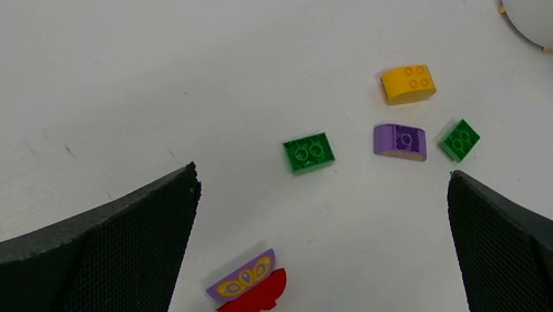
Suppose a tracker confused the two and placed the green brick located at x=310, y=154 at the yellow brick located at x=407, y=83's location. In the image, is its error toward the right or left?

Right.

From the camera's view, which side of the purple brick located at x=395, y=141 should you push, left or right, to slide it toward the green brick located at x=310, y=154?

Right.

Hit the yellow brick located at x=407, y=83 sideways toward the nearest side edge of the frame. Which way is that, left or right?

Right.

